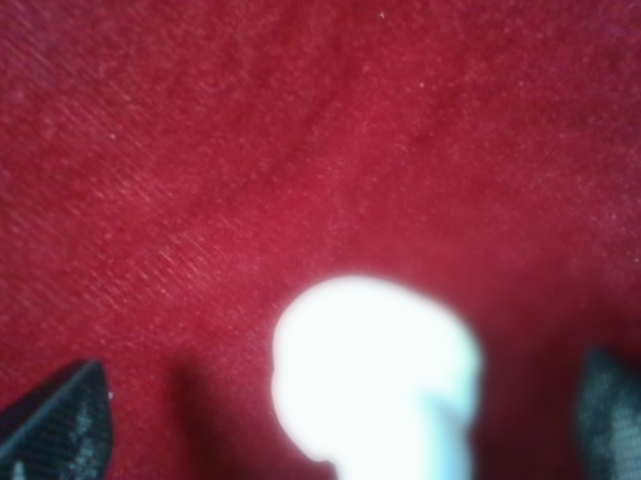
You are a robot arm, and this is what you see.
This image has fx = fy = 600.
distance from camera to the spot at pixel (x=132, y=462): 6.4 inches.
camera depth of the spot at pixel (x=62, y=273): 5.9 inches.
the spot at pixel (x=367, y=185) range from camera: 5.5 inches.
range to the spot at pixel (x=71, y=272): 5.8 inches.
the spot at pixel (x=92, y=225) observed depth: 5.7 inches.
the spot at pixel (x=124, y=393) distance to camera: 6.2 inches.
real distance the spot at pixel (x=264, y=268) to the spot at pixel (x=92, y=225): 1.7 inches.
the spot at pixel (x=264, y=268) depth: 5.7 inches.
